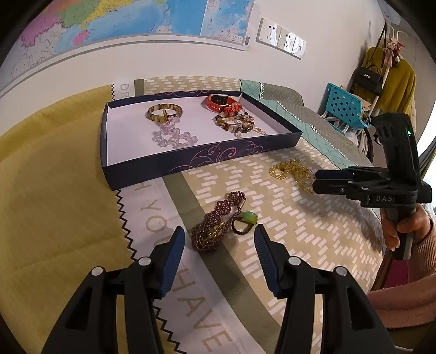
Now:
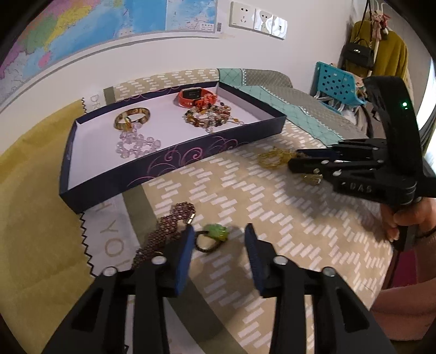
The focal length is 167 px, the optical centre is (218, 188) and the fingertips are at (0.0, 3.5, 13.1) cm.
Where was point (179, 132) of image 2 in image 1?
[211, 132]
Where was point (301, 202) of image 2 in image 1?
[311, 203]
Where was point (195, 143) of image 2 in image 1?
[232, 143]
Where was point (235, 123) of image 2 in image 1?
[258, 133]
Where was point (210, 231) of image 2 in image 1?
[245, 216]
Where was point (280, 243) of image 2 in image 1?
[297, 231]
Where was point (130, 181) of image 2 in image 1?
[173, 167]
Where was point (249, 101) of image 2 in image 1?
[269, 114]
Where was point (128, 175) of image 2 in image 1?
[172, 162]
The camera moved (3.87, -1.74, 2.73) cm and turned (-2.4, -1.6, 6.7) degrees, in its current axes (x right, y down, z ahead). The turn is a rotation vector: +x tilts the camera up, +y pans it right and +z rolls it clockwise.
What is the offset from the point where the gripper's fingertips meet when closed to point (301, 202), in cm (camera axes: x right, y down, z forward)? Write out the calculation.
Same point in image 1: (311, 203)
Lens distortion: too large to triangulate
Depth ≈ 15.8 cm
Right of the camera ≈ 8.6 cm
Down from the camera ≈ 1.4 cm
From the fingertips = (right, down, depth) - fingertips = (8.6, 1.4, 15.8) - (0.0, 3.5, 13.1) = (8.6, -2.1, 2.7) cm
Would closing now pinch that exact spot? no
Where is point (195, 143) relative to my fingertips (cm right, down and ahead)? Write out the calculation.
Same point in image 1: (232, 143)
Lens distortion: small
Corrected for the turn = (232, 143) rotated by (2.4, 1.6, -6.7) degrees = (231, 134)
Parallax in x = 231 - 195 = 36 px
Pixels from centre = 231 - 218 = 13 px
Depth = (focal length × move right - pixels from centre × move ahead) / parallax = (167 × 3.87 - 13 × 2.73) / 36 = (646.29 - 35.49) / 36 = 610.8 / 36 = 17.0 cm
Right of the camera ≈ -2.4 cm
Down from the camera ≈ -4.7 cm
From the fingertips = (right, down, depth) - fingertips = (-2.4, -4.7, 17.0) - (0.0, 3.5, 13.1) = (-2.4, -8.2, 3.9) cm
Would closing now pinch that exact spot? no
